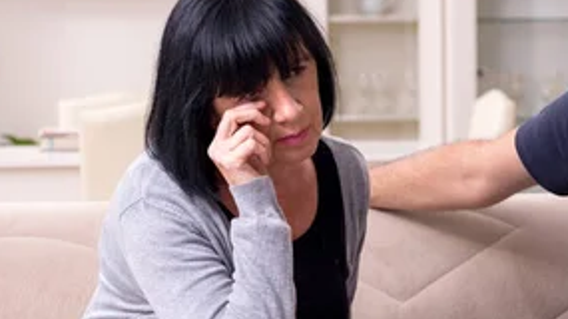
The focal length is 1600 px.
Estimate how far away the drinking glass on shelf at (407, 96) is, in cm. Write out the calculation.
Edge pixels: (406, 69), (406, 117)
Actual size ~ 18.0 cm
Size in pixels = 117 - 69 = 48 px
Distance = focal length * actual size / size in pixels = 1600 * 18.0 / 48 = 600.0 cm
